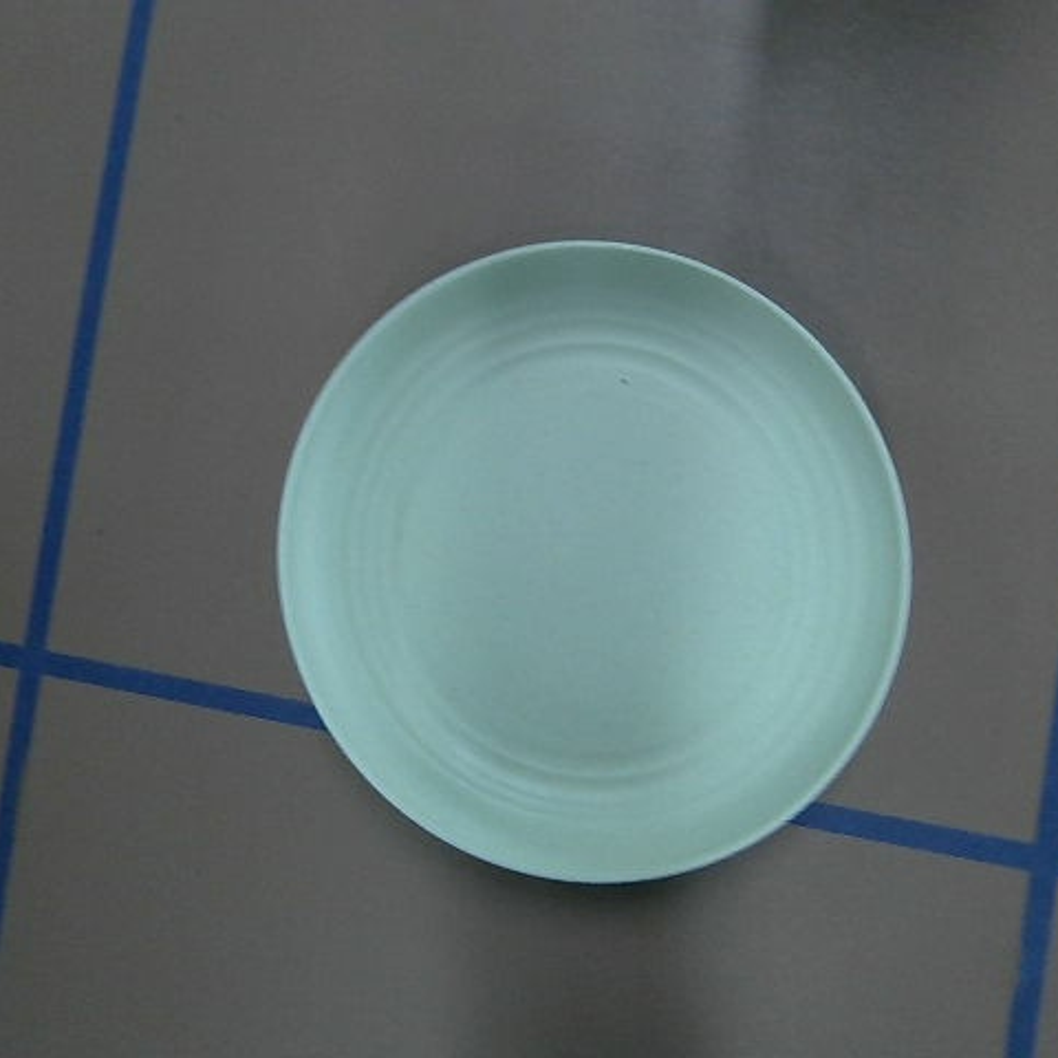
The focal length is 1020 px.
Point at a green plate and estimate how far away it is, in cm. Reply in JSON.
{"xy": [594, 534], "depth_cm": 39.4}
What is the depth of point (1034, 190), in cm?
38.2
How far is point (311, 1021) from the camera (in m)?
0.406
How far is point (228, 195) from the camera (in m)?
0.423
